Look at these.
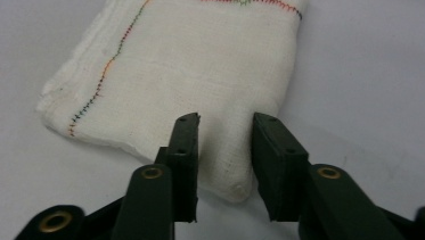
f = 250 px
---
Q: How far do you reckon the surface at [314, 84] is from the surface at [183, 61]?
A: 2.8 inches.
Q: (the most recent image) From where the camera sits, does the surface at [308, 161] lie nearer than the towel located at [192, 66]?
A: Yes.
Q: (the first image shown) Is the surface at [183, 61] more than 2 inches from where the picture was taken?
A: Yes.
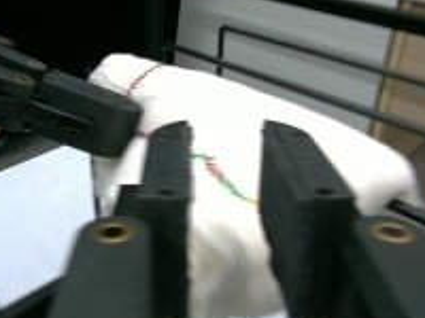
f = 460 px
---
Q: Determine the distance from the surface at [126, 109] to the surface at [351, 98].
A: 53.3 inches.
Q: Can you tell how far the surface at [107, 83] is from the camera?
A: 8.1 inches.
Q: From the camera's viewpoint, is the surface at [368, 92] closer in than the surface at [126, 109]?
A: No.
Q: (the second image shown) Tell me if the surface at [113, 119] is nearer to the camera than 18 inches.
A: Yes.
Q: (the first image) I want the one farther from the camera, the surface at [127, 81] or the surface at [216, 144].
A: The surface at [127, 81].
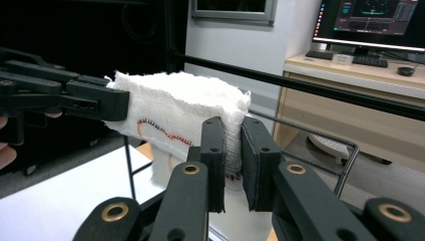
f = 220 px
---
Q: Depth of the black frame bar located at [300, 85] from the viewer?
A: 37.3 inches.
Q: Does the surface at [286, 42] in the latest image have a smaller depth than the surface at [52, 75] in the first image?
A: No.
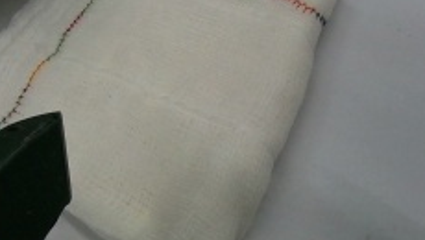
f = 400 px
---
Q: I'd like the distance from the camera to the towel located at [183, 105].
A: 5.4 inches.
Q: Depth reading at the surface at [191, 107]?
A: 5.4 inches.
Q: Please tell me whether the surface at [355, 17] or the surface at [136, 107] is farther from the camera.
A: The surface at [355, 17].
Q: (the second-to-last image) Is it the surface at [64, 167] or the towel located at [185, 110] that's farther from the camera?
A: The surface at [64, 167].
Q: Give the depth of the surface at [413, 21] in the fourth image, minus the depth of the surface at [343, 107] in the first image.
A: 1.4 inches.
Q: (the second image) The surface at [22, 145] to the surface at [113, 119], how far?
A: 70.1 inches.
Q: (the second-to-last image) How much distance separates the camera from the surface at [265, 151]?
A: 2.9 inches.
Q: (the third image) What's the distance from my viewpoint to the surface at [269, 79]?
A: 40.7 inches.
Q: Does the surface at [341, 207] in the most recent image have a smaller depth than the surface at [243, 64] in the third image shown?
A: Yes.
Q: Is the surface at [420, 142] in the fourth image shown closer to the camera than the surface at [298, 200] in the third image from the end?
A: No.
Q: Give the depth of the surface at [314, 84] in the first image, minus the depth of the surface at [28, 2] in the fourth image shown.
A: -2.3 inches.
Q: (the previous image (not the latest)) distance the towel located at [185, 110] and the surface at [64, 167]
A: 65.8 inches.
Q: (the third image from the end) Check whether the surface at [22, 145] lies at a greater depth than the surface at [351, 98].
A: Yes.
